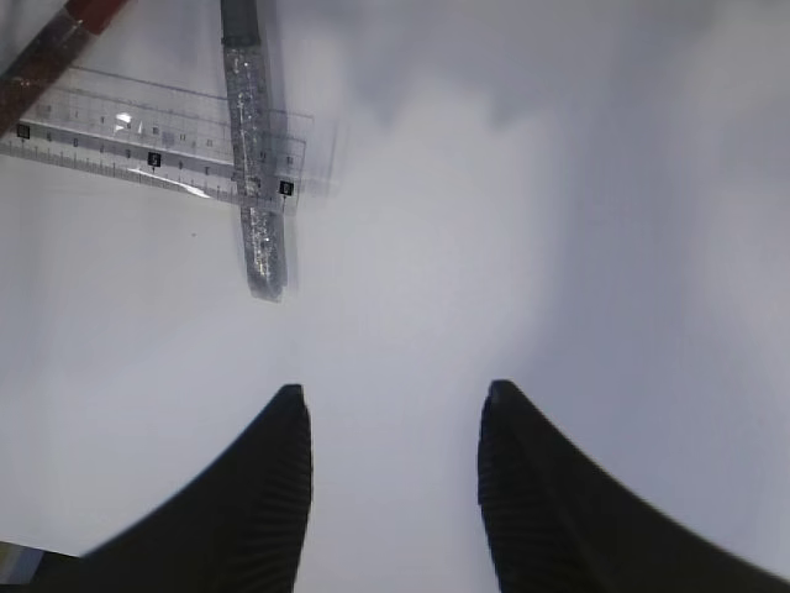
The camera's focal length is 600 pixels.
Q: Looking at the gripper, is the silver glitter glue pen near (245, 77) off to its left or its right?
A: left
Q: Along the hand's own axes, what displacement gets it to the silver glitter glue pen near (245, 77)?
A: left: 2.0 inches / up: 1.9 inches / forward: 5.0 inches
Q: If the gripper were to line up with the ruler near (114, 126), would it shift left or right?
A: left
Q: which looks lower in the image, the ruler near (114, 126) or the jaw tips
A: the jaw tips
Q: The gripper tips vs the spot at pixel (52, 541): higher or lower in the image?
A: higher
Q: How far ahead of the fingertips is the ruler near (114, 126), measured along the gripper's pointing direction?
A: about 5.5 inches
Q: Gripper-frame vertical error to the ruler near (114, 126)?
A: up: 1.1 inches
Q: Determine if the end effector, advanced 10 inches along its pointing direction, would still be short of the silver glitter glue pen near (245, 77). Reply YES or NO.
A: NO
